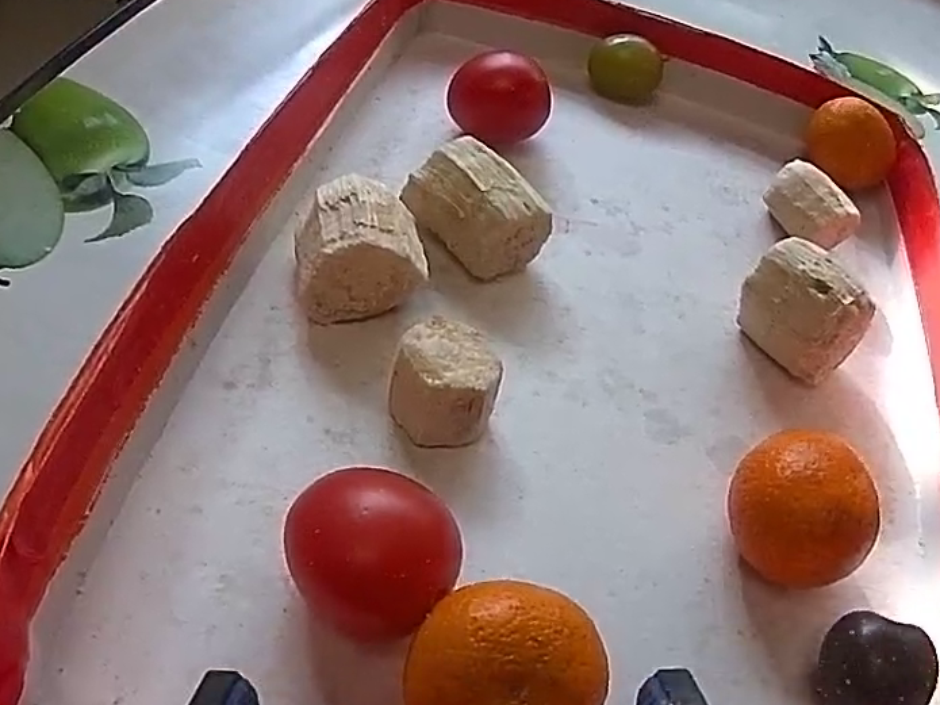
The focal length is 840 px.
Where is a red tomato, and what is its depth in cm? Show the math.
Pixel: (369, 540)
Endpoints: (312, 611), (424, 487)
Size in pixels = sqrt((424 - 312)^2 + (611 - 487)^2) = 167 px
Physical size ≈ 3.0 cm
Distance from the camera = focal length * physical size / size in pixels = 840 * 3.0 / 167 = 15.1 cm
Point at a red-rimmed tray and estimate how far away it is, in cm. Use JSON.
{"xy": [122, 399], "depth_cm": 16.5}
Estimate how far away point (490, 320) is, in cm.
21.5
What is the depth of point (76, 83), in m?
0.23
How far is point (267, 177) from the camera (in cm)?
20.8
